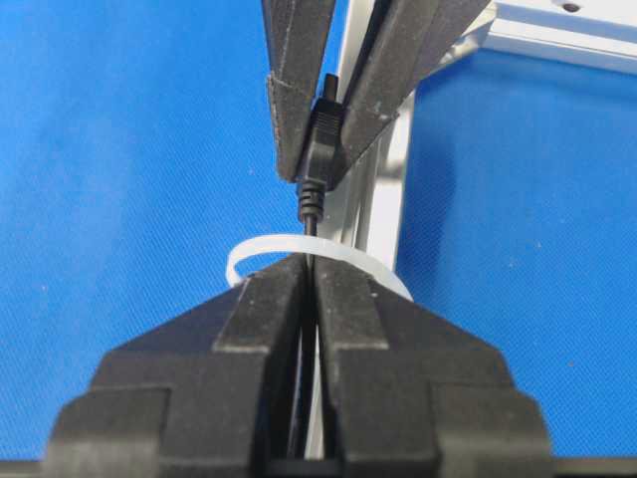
How far into the scene is point (294, 171), counting from the camera?
Answer: 16 centimeters.
How far into the scene is point (574, 44), counting from the camera?
Answer: 26 centimeters.
How far into the scene is point (164, 53), counting from the camera?
Answer: 27 centimeters.
How far into the scene is point (483, 41), counting from the camera?
Answer: 26 centimeters.
How far into the scene is point (477, 173), counting from the camera?
Answer: 25 centimeters.
How far into the scene is point (28, 50), counting from the camera?
Answer: 27 centimeters.
What's the camera's distance to point (64, 154)?
Answer: 24 centimeters.
